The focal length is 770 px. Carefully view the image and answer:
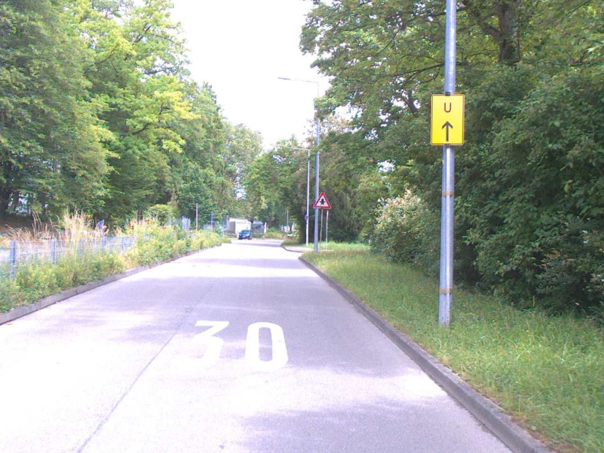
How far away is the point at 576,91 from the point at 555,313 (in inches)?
123

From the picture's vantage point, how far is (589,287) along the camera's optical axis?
32.7 feet

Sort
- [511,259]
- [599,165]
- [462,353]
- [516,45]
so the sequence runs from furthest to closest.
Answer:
[516,45] → [511,259] → [599,165] → [462,353]

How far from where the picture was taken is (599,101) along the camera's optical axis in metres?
9.27

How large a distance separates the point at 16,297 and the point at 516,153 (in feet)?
25.7

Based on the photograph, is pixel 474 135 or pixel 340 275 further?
pixel 340 275

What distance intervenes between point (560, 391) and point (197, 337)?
546 centimetres

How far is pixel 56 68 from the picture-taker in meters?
34.1

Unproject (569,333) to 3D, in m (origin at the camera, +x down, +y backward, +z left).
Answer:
(1.05, -7.94, -2.75)

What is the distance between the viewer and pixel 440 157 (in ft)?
47.3

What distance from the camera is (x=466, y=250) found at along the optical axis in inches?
572

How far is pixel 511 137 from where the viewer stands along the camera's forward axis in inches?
409

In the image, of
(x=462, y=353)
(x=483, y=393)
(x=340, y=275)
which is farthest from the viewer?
(x=340, y=275)

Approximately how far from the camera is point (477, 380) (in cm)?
683

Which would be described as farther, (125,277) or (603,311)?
(125,277)

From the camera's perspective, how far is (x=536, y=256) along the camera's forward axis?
35.7 feet

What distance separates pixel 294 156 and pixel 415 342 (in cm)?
6734

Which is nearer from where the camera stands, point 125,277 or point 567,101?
point 567,101

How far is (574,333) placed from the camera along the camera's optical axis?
839 centimetres

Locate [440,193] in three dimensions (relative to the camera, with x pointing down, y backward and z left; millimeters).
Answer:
(-609, -14738, -2665)

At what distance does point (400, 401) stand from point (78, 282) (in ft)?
35.5

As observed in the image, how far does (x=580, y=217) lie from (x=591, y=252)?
47 centimetres

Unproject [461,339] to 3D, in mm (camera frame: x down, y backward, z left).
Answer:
(1164, -8338, -1726)
